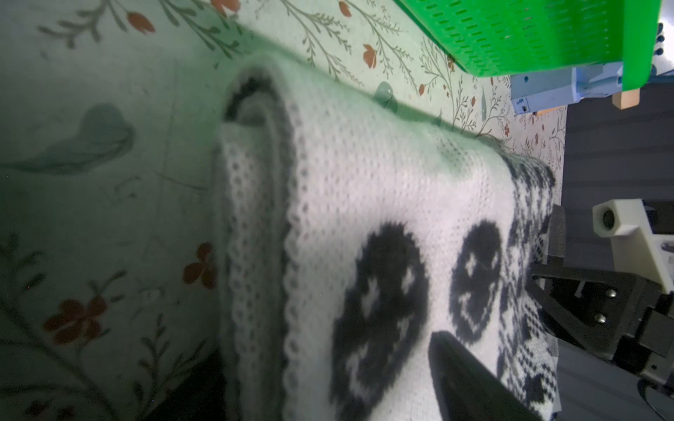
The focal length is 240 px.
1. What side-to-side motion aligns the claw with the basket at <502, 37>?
Right: 3.9 inches.
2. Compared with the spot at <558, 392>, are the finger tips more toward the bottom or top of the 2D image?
Top.
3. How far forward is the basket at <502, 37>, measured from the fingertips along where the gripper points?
4.2 inches.
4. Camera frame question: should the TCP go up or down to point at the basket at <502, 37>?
Up.
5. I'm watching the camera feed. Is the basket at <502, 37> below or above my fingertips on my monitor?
Above.
